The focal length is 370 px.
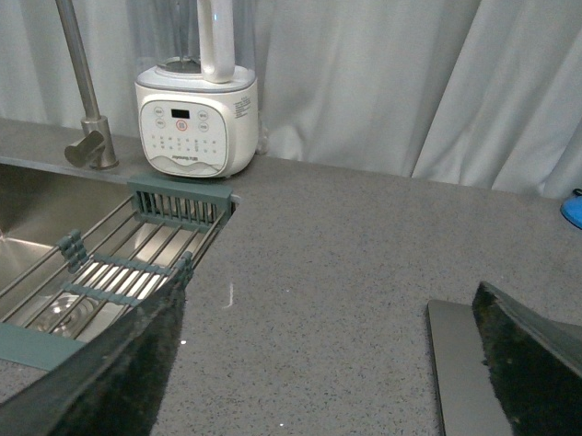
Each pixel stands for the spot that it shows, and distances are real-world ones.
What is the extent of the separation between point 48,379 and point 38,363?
0.380m

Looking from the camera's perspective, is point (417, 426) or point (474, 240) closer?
point (417, 426)

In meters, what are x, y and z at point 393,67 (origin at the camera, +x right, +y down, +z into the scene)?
(0.183, -0.268, 0.656)

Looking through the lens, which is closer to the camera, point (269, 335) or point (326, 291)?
point (269, 335)

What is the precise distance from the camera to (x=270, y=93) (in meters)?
0.744

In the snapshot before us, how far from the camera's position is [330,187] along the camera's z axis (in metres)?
0.713

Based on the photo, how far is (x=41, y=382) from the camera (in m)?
0.062

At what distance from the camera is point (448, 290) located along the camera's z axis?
482 mm

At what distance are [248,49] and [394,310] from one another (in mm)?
540

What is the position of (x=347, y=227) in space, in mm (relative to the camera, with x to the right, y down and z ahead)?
(91, 16, 592)

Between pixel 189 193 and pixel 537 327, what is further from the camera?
pixel 189 193

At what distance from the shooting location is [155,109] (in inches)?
23.78

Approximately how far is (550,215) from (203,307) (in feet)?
2.084

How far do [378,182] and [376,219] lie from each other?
0.479 feet

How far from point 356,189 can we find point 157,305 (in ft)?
2.127

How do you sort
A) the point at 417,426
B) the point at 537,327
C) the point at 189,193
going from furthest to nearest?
the point at 189,193 > the point at 417,426 > the point at 537,327

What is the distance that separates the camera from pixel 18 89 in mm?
856

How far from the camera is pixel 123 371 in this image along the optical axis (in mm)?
68

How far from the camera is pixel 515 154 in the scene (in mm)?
687

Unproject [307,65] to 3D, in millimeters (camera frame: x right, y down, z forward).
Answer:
(31, -290, 703)

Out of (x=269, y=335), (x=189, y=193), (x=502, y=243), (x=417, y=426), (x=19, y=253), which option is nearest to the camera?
(x=417, y=426)

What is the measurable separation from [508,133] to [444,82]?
0.516 ft

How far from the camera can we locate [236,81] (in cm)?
62.9
